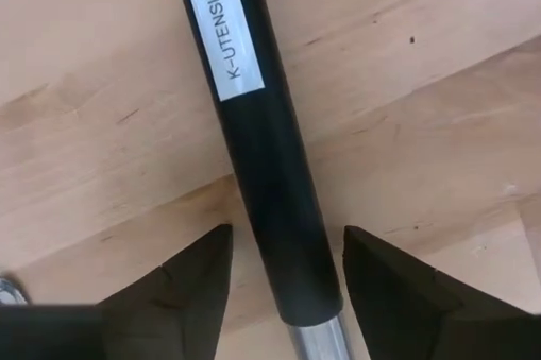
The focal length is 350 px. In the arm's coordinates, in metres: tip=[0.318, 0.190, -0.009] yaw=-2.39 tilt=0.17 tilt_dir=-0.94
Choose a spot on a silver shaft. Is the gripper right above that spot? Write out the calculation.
Silver shaft: pixel (321, 344)
Going straight down, the gripper lands at: (293, 239)
Offset right in the picture ≈ 0.007 m
Offset up in the picture ≈ -0.026 m
Picture right, in the arm's axes = (cos(yaw), sin(yaw)) = (cos(-2.39), sin(-2.39)) = (-0.731, -0.683)
Picture up, in the arm's axes = (-sin(yaw), cos(yaw)) = (0.683, -0.731)
Move = offset right × picture right + offset up × picture up = 0.007 × (-0.731, -0.683) + (-0.026) × (0.683, -0.731) = (-0.023, 0.014) m
Target = tip + move = (0.318, 0.190) + (-0.023, 0.014) = (0.295, 0.204) m
Distance to move = √((-0.023)² + 0.014²) = 0.027 m
Lined up (within 0.02 m)? 0.027 ≥ 0.02, so no
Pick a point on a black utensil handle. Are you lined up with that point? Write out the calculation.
Black utensil handle: pixel (226, 10)
Going straight down, the gripper lands at: (293, 239)
Offset right in the picture ≈ -0.019 m
Offset up in the picture ≈ 0.063 m
Picture right, in the arm's axes = (cos(yaw), sin(yaw)) = (cos(-2.39), sin(-2.39)) = (-0.731, -0.683)
Picture up, in the arm's axes = (-sin(yaw), cos(yaw)) = (0.683, -0.731)
Move = offset right × picture right + offset up × picture up = -0.019 × (-0.731, -0.683) + 0.063 × (0.683, -0.731) = (0.057, -0.033) m
Target = tip + move = (0.318, 0.190) + (0.057, -0.033) = (0.375, 0.157) m
Distance to move = √(0.057² + (-0.033)²) = 0.066 m
Lined up (within 0.02 m)? 0.066 ≥ 0.02, so no
